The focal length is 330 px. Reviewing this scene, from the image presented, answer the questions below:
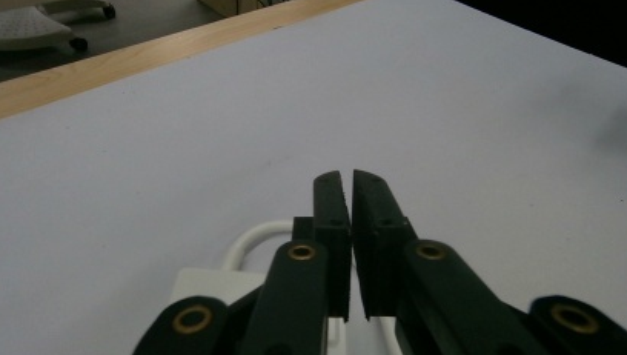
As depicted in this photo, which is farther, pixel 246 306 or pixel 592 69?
pixel 592 69

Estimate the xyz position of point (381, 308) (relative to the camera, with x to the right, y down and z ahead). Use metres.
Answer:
(0.016, 0.031, 0.078)

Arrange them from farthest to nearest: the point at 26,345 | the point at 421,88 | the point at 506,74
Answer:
1. the point at 506,74
2. the point at 421,88
3. the point at 26,345

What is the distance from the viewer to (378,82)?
0.336m

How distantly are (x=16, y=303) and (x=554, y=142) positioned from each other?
400mm

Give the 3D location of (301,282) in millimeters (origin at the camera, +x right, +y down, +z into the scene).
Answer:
(-2, 19, 62)

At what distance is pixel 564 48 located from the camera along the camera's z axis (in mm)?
414

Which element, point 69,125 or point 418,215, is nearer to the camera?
point 418,215

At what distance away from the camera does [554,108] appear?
327 millimetres

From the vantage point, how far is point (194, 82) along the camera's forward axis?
1.038 ft

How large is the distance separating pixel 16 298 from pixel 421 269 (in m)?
0.216

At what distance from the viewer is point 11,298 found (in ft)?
0.576

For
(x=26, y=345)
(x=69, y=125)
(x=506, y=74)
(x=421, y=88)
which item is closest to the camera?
(x=26, y=345)

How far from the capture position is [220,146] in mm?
261

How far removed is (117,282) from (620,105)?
46.7cm

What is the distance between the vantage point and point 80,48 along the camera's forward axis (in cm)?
142.4

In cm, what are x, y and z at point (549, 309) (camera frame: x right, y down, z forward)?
(4.1, 2.3, 5.8)

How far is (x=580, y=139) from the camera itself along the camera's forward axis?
0.298 meters

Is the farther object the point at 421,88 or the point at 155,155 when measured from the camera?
the point at 421,88

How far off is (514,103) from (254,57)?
26.6cm

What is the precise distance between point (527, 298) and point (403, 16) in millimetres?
382

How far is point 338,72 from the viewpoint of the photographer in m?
0.342

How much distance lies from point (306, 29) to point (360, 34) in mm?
65
